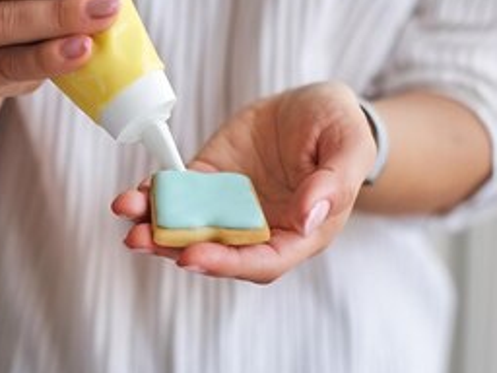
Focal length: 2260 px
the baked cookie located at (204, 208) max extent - 6cm
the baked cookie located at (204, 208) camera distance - 114cm
